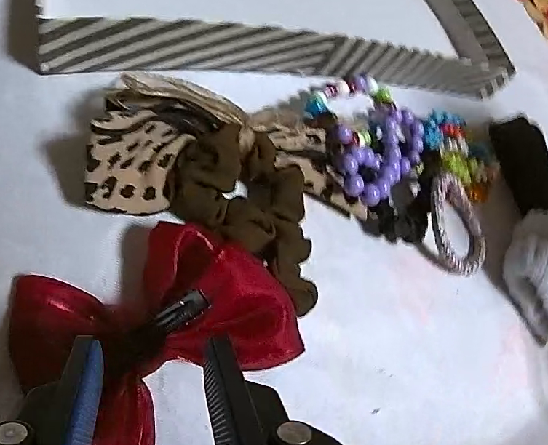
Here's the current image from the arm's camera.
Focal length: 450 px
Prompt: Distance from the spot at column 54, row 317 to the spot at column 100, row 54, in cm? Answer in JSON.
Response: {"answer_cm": 12.1}

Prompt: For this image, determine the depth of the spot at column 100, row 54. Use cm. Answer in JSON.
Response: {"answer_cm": 18.4}

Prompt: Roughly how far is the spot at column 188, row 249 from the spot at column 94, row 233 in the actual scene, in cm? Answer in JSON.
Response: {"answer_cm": 4.2}

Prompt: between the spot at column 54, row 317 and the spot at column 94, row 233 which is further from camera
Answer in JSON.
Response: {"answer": "spot at column 94, row 233"}

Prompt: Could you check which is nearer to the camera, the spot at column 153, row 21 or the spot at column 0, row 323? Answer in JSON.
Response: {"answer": "spot at column 0, row 323"}

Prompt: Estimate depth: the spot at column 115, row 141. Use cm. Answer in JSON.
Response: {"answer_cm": 15.5}

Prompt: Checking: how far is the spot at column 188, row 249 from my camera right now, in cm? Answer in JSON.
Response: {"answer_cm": 15.7}

